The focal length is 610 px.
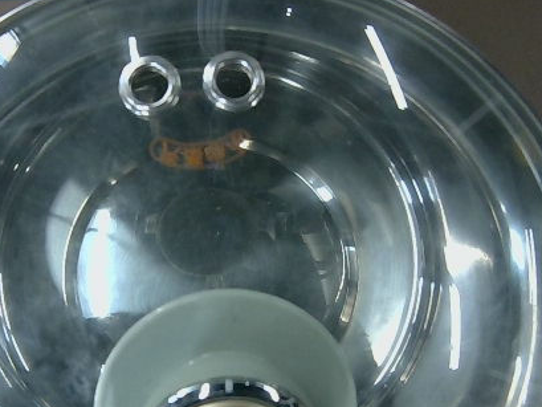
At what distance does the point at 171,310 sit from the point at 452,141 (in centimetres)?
10.6

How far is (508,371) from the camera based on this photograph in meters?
0.21

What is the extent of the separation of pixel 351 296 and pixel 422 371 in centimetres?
4.4

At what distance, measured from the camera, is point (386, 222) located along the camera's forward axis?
256 millimetres

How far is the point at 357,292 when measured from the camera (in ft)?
0.89

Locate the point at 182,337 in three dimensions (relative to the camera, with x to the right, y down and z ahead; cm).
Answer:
(-2.2, 3.3, 15.0)

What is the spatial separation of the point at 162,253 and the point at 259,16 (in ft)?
0.40

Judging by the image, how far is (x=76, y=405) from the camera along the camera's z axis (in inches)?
9.81

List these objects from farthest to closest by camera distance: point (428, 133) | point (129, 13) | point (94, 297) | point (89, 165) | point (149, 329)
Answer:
point (94, 297) → point (89, 165) → point (428, 133) → point (129, 13) → point (149, 329)

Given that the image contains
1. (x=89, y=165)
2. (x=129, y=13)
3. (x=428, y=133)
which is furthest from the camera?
(x=89, y=165)

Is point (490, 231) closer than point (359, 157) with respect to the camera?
Yes

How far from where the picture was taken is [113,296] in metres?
0.26

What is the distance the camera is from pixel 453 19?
309 mm

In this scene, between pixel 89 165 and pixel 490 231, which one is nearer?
pixel 490 231

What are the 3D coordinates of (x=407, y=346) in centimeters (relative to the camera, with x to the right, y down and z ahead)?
(5.7, 6.0, 25.6)

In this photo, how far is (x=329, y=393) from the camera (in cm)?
15.4

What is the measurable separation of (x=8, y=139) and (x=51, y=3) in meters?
0.05

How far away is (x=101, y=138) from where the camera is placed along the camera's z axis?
0.22 meters

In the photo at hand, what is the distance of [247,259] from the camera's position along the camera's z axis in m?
0.27

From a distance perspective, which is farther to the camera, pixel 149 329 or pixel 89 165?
pixel 89 165

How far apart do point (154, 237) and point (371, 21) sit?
0.13m

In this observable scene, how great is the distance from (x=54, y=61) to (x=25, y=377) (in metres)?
0.12

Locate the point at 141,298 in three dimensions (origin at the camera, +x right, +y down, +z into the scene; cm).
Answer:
(-5.7, 4.2, 26.3)
